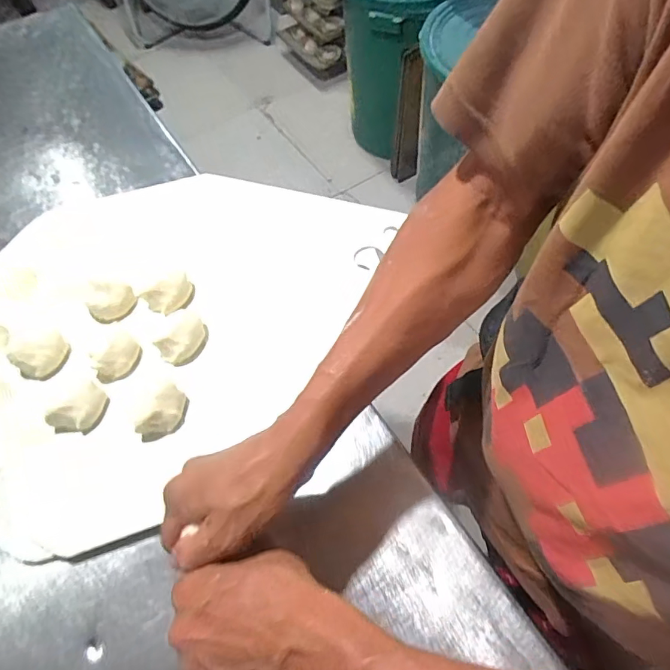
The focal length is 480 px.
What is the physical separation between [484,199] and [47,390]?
423mm

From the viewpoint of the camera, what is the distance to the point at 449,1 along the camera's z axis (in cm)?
127.9

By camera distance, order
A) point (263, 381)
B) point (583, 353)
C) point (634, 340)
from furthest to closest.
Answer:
point (263, 381), point (583, 353), point (634, 340)

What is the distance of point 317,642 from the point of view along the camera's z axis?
0.26m

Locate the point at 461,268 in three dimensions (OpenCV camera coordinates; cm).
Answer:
(8.5, -4.4, 31.7)

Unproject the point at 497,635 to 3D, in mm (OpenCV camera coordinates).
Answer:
(129, 239, 363)

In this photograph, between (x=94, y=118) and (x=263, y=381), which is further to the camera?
(x=94, y=118)

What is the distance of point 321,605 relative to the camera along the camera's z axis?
0.27 meters

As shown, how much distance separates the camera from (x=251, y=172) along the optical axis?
1.68 m

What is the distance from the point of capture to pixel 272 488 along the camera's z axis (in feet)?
1.01

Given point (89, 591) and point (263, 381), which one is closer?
point (89, 591)

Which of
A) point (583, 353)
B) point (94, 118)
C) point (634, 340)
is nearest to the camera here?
point (634, 340)

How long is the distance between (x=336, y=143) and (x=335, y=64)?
0.35m

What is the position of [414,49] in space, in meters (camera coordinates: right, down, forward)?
(0.219, -0.778, 1.335)

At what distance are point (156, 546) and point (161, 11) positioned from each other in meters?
2.13

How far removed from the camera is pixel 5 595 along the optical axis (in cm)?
38.9

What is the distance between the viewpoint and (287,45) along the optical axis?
1.96 meters

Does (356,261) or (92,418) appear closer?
(92,418)

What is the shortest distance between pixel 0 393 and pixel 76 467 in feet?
0.34

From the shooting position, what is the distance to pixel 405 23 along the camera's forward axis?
1314 millimetres

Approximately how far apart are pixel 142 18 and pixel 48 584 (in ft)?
7.37

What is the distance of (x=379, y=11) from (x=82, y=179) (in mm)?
1043

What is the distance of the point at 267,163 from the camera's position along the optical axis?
1.71 meters
